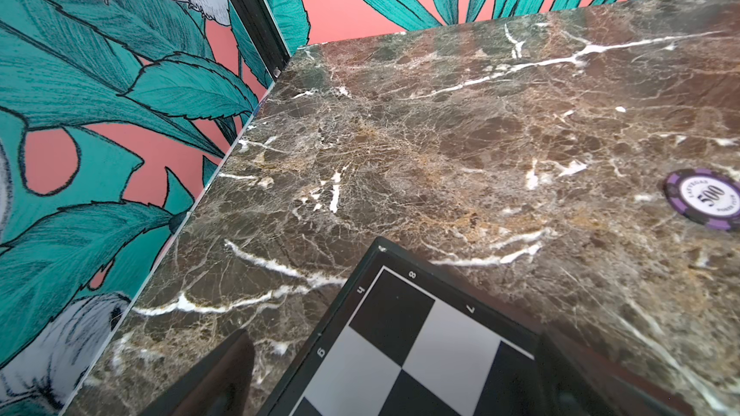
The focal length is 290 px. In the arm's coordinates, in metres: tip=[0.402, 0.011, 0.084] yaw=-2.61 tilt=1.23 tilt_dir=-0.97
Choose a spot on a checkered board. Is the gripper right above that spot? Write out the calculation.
Checkered board: at (401, 358)
Going straight down, the gripper lands at: (410, 373)
Offset right in the picture ≈ -0.004 m
Offset up in the picture ≈ 0.006 m
Picture right, in the arm's axes = (cos(yaw), sin(yaw)) = (cos(-2.61), sin(-2.61)) = (-0.862, -0.507)
Picture up, in the arm's axes = (-sin(yaw), cos(yaw)) = (0.507, -0.862)
Move = offset right × picture right + offset up × picture up = -0.004 × (-0.862, -0.507) + 0.006 × (0.507, -0.862) = (0.006, -0.003) m
Target = tip + move = (0.402, 0.011) + (0.006, -0.003) = (0.408, 0.008) m
Length of the move = √(0.006² + (-0.003)²) = 0.007 m
Lined up (within 0.02 m)? 0.007 < 0.02, so yes
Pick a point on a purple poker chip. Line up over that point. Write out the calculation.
Purple poker chip: at (710, 199)
Going straight down, the gripper lands at: (410, 373)
Offset right in the picture ≈ 0.177 m
Offset up in the picture ≈ 0.077 m
Picture right, in the arm's axes = (cos(yaw), sin(yaw)) = (cos(-2.61), sin(-2.61)) = (-0.862, -0.507)
Picture up, in the arm's axes = (-sin(yaw), cos(yaw)) = (0.507, -0.862)
Move = offset right × picture right + offset up × picture up = 0.177 × (-0.862, -0.507) + 0.077 × (0.507, -0.862) = (-0.114, -0.156) m
Target = tip + move = (0.402, 0.011) + (-0.114, -0.156) = (0.288, -0.145) m
Length of the move = √((-0.114)² + (-0.156)²) = 0.193 m
Lined up before moving (within 0.02 m)? 0.193 ≥ 0.02, so no
